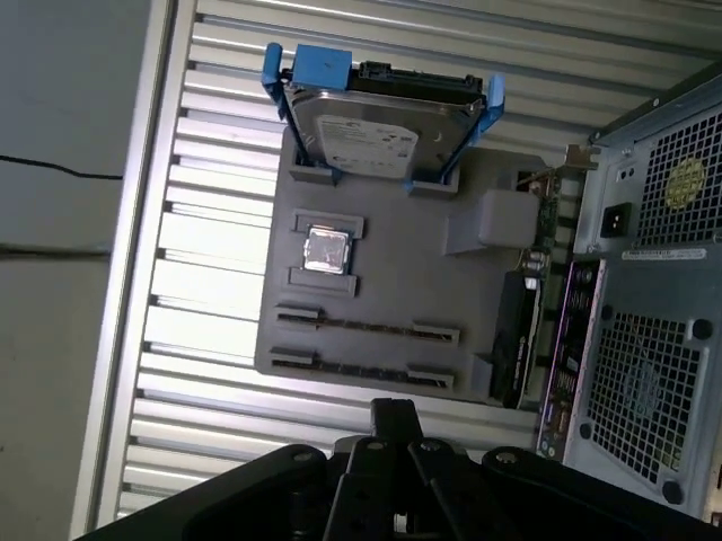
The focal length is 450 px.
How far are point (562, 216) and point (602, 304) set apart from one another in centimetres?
9.6

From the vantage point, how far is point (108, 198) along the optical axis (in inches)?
44.51

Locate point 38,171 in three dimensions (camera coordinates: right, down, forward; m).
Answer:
(-0.826, -0.266, 1.128)

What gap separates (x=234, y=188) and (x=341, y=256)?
10.8 centimetres

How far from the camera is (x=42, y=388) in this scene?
1151mm

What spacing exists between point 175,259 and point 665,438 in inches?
14.02

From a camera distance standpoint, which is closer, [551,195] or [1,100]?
[551,195]

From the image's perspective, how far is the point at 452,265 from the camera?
1.188 ft

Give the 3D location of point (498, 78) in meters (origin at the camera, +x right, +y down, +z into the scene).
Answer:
(0.063, -0.091, 0.205)

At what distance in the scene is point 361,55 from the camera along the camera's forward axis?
1.210ft

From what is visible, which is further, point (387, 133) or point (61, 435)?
point (61, 435)

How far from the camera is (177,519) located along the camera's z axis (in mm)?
81

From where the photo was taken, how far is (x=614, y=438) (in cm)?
27.3

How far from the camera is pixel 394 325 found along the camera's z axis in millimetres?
361

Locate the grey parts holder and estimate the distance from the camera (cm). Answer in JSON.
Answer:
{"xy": [395, 272], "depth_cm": 36.1}

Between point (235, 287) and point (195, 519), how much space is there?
0.977ft

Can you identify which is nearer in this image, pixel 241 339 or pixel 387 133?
pixel 387 133

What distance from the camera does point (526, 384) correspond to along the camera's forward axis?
0.964ft
